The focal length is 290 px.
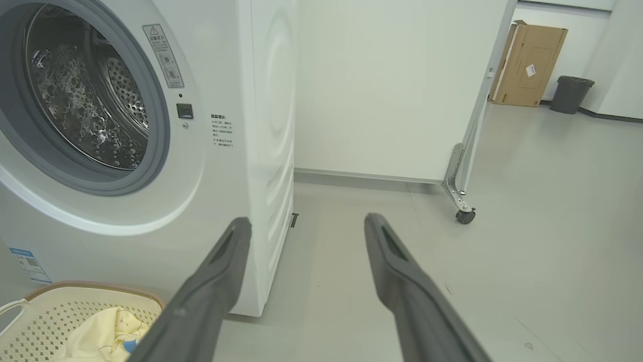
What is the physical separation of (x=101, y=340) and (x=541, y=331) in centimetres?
87.5

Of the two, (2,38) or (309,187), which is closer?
(2,38)

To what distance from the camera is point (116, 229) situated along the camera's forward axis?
1.679 feet

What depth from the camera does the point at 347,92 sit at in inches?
37.90

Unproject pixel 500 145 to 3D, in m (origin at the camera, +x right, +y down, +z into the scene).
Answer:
(1.024, -0.206, 1.705)

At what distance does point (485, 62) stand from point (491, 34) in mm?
80

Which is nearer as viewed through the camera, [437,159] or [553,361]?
[553,361]

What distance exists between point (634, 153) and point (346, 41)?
2001 millimetres

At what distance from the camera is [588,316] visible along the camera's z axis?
0.682 m

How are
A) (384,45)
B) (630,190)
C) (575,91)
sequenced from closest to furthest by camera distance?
(384,45), (630,190), (575,91)

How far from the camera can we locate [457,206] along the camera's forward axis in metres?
1.084

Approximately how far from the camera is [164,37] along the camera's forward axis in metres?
0.351

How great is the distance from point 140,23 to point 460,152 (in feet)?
3.315

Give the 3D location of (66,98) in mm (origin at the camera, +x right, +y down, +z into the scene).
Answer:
(-459, -149, 494)

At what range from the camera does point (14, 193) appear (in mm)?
478

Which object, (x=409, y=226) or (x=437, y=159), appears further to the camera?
(x=437, y=159)

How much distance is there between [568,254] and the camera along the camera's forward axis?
882mm

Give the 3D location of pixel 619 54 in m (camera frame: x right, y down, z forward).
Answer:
(2.510, -1.065, 2.441)

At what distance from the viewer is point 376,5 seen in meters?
0.844

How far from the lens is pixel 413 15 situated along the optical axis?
0.855m

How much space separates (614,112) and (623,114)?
0.084m

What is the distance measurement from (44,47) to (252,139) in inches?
16.22

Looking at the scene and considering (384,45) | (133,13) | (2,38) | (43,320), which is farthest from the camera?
(384,45)
